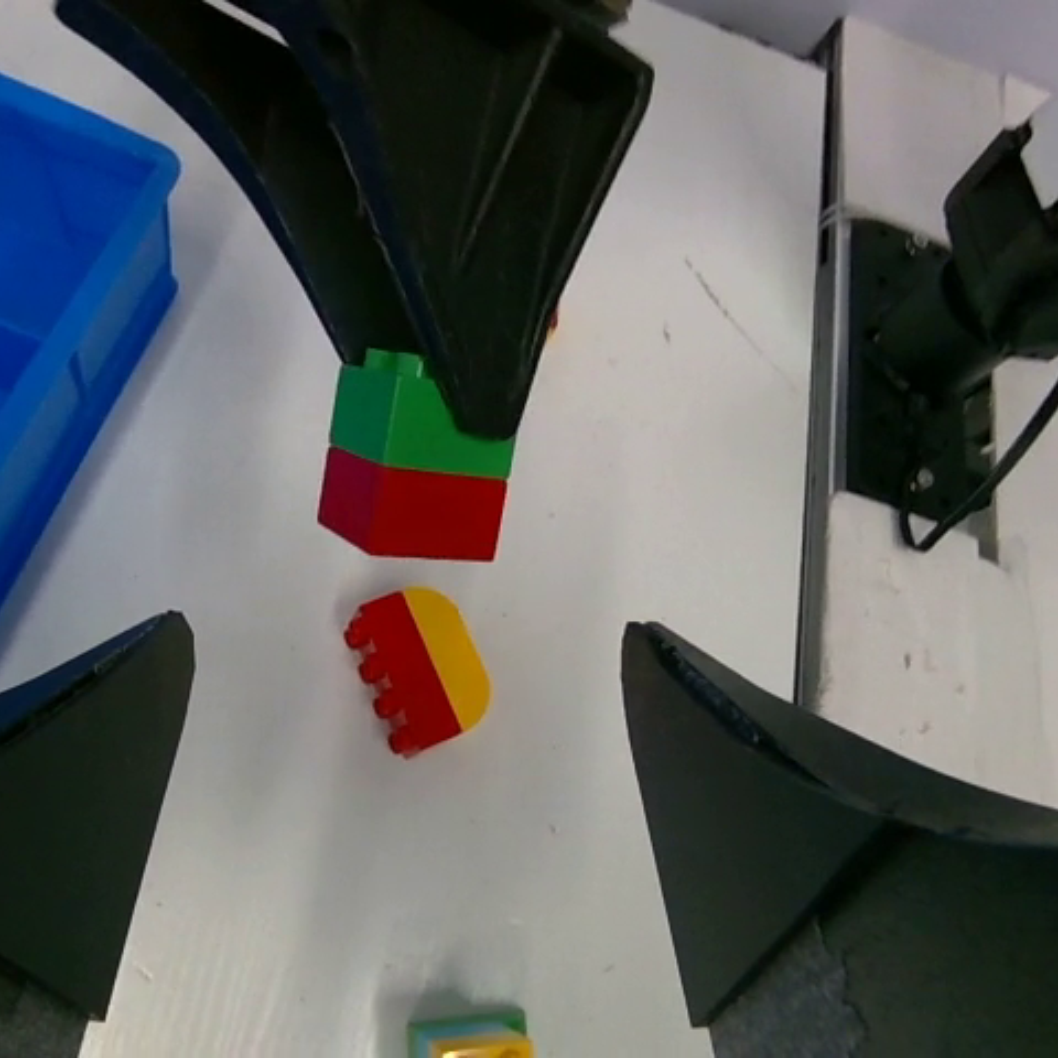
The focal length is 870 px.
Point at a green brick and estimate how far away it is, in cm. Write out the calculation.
Location: (393, 419)
Opposite edges: (418, 468), (431, 379)
Span in pixels = sqrt((431 - 418)^2 + (468 - 379)^2) = 90 px
True span: about 1.8 cm
Depth = focal length * true span / span in pixels = 870 * 1.8 / 90 = 17.4 cm
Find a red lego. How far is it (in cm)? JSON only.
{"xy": [393, 512], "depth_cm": 17.8}
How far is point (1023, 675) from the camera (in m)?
0.458
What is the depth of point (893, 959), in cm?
6.3
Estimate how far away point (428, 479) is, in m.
0.179
